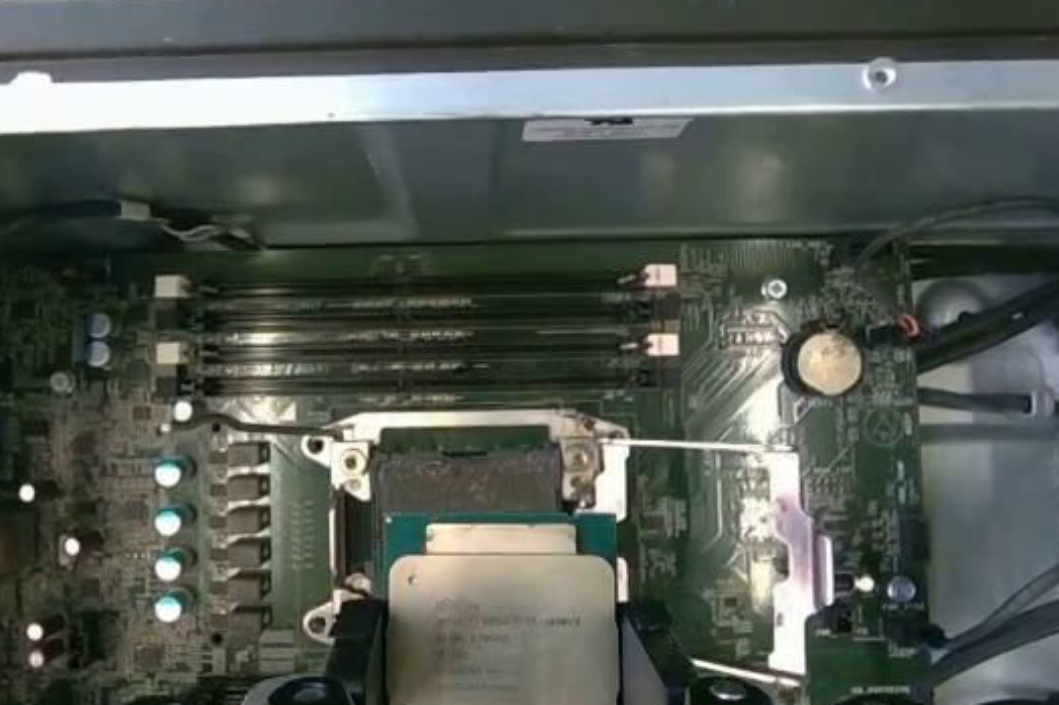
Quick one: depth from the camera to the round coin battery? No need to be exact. 10in.
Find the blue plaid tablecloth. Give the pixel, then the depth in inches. Not in view.
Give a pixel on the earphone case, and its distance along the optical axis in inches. No earphone case in this image.
